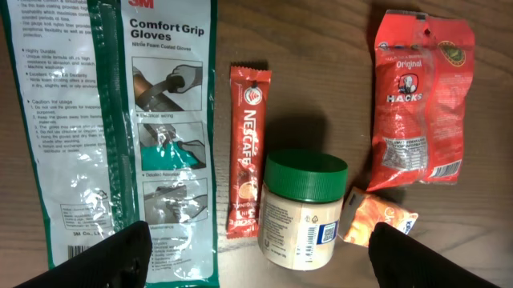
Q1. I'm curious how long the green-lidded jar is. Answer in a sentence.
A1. I make the green-lidded jar about 9.5 cm.

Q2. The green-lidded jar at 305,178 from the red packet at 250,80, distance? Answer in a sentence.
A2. I get 9.0 cm.

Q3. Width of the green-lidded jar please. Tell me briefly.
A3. About 6.0 cm.

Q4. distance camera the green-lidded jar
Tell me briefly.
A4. Approximately 18.3 cm.

